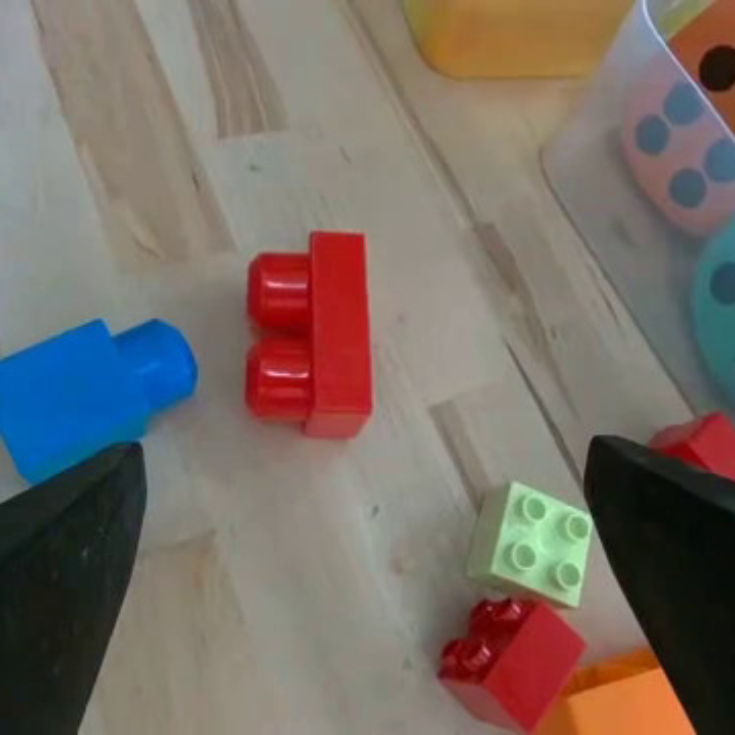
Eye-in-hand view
how far do I still have to push forward to be even with the orange block seen at x=619, y=697
Report lengths in mm. A rough figure will do. Leave out the unit. Answer: 48
The small red block seen at x=705, y=442 sits on which side of the fingers, left or right? Answer: right
Hey, is the hand aimed at the light green block seen at x=529, y=552 to within about 50 mm? Answer: No
How much more must the gripper move forward for its fingers to be level with the blue block seen at x=74, y=390 in mm? A rough figure will do. Leave out the unit. Answer: 73
how far left right up down to get on the orange block seen at x=619, y=697
Report lengths in mm. A rough figure will do. Answer: right 75, down 101
Does the blue block seen at x=74, y=390 appear on the right-hand side relative to the gripper? Answer: No
